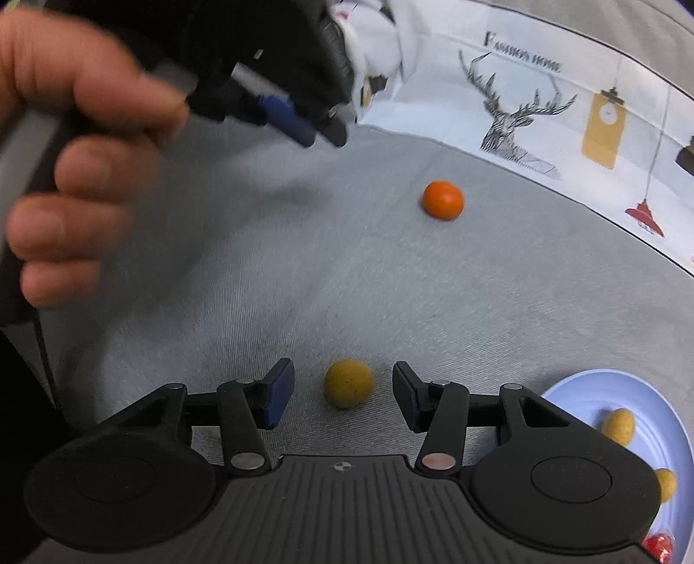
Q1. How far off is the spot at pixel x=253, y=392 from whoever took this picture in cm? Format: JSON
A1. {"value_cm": 9.2}

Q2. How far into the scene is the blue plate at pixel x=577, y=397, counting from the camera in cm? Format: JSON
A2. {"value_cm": 16.2}

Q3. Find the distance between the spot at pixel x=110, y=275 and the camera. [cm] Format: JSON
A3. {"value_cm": 23.6}

